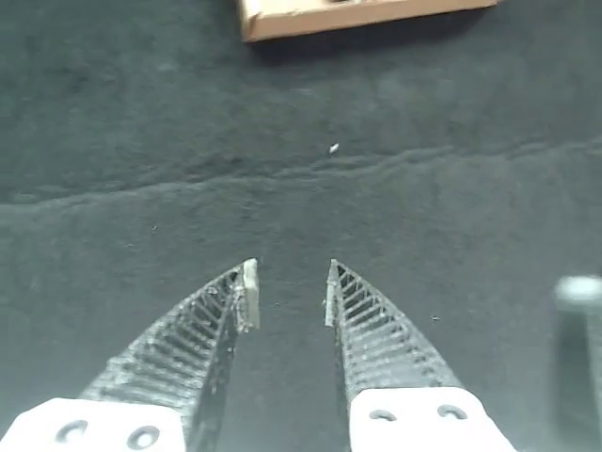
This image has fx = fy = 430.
Q1. Estimate depth: the surface at (245, 397).
A1. Approx. 25.1 cm.

Q2. Let me check the distance from the surface at (245, 397) to the surface at (483, 404).
A2. Approx. 15.0 cm.

Q3. need distance the surface at (337, 224) to the surface at (553, 141)
A3. Approx. 13.4 cm.

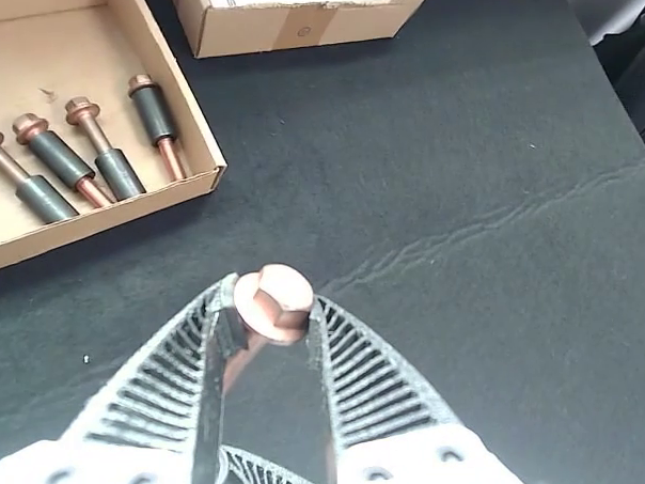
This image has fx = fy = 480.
Q4. Estimate depth: the surface at (613, 332).
A4. Approx. 40.9 cm.

Q5. Let me check the distance from the surface at (424, 352) to the surface at (454, 403).
A5. Approx. 3.9 cm.

Q6. need distance the surface at (545, 94) to the surface at (613, 332)
A6. Approx. 22.1 cm.

